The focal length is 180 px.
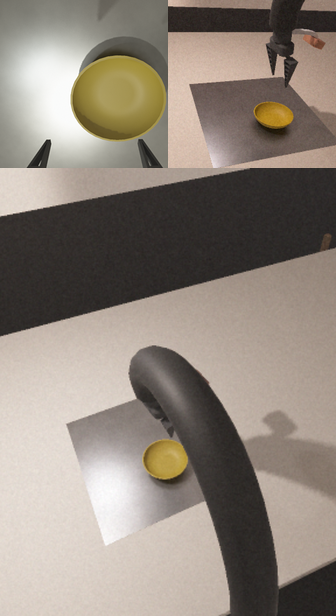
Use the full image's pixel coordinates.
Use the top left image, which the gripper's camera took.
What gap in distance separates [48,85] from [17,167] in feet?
0.58

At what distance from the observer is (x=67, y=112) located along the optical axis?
0.28 metres

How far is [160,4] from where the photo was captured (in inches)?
8.22

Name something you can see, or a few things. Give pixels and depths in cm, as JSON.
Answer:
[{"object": "bowl", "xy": [118, 98], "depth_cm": 25.4}]

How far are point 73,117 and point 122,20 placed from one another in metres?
0.16

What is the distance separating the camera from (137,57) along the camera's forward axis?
235 millimetres

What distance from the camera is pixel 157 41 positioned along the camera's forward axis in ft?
0.74

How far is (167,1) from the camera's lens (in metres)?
0.21

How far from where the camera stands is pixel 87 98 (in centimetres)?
25.6

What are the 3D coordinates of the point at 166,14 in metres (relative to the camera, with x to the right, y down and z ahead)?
(0.101, -0.085, 0.212)

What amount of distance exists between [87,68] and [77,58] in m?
0.04

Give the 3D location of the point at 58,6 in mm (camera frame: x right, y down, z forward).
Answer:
(-32, -97, 224)

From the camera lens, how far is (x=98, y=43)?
23.4 centimetres

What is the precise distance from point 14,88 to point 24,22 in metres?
0.10

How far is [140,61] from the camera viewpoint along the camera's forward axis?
205 mm
